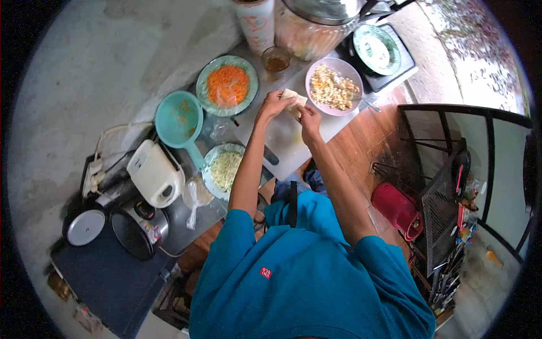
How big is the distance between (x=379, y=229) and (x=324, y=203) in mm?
1596

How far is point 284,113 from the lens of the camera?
0.535 meters

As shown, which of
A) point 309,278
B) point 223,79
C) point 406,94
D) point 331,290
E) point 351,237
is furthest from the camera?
point 406,94

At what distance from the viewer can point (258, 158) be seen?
417 mm

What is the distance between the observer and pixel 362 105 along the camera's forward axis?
53.7 centimetres

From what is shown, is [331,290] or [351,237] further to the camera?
[351,237]

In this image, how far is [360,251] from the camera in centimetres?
27.9

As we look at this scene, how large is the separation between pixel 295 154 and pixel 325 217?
238 mm

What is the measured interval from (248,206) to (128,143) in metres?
0.530

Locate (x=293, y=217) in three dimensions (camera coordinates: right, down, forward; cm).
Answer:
(5.9, 13.0, 48.4)

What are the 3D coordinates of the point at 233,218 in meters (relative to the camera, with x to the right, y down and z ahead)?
(-0.083, 0.097, 0.350)

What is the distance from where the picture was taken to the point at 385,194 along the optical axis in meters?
1.273

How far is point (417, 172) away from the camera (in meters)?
1.345

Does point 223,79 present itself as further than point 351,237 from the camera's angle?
Yes

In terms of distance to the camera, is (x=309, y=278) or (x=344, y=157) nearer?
(x=309, y=278)

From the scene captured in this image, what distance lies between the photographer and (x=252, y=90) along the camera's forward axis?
50.7cm

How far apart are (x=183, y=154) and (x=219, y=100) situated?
282 mm

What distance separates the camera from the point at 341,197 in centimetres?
36.1

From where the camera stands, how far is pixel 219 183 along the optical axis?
0.620 m

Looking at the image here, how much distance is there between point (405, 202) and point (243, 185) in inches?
51.42

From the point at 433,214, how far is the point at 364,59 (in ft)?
3.252

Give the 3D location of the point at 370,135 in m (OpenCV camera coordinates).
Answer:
(0.862, -0.325, 1.321)

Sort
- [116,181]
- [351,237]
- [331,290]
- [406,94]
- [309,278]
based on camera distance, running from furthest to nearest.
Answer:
1. [406,94]
2. [116,181]
3. [351,237]
4. [309,278]
5. [331,290]
